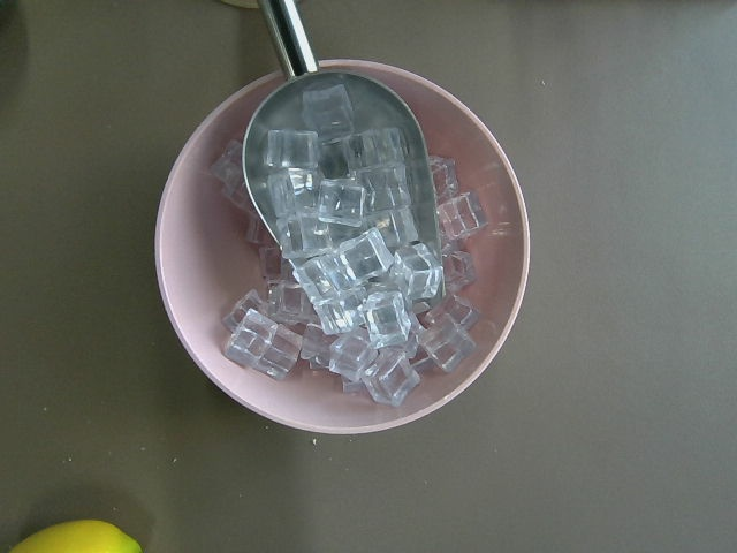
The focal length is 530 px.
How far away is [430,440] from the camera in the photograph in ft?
1.268

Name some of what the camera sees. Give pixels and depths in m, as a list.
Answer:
- pink ice bowl (256, 391): 0.301 m

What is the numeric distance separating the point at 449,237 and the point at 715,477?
27.6 centimetres

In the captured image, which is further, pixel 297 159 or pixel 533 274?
pixel 533 274

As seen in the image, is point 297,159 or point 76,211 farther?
point 76,211

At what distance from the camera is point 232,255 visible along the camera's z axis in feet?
1.153

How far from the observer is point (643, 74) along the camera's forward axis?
0.394m

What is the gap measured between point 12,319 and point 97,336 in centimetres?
6.1

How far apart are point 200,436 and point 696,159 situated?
416 millimetres

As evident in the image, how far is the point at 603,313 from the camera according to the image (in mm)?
392

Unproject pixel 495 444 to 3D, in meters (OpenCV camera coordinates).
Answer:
(0.093, 0.124, 0.388)

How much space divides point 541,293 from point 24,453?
1.274 feet

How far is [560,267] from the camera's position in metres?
0.391

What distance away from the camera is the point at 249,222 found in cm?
35.7

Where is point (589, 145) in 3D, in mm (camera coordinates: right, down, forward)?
(163, -95, 392)

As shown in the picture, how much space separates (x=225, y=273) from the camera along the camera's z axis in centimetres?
34.5

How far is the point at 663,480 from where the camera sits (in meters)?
0.392
